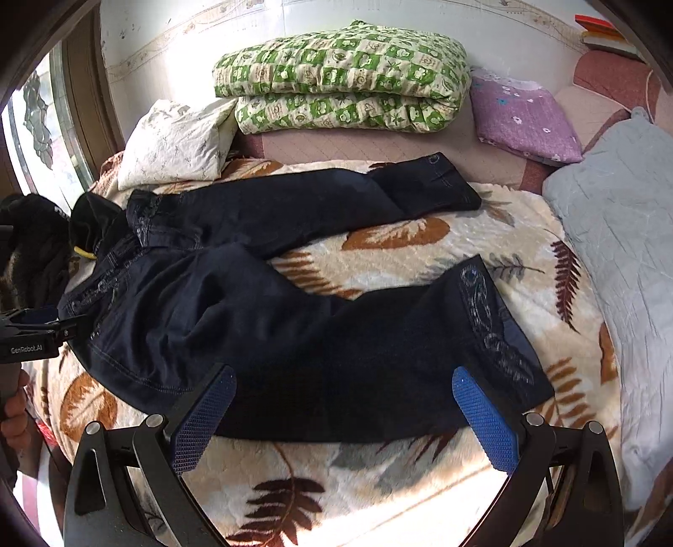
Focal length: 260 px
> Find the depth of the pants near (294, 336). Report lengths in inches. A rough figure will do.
9 inches
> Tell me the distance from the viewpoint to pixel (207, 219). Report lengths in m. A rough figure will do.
0.39 metres
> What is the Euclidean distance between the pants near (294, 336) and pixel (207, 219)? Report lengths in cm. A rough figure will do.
29 centimetres
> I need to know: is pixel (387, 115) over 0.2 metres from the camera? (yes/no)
yes
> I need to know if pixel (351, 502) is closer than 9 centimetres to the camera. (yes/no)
no
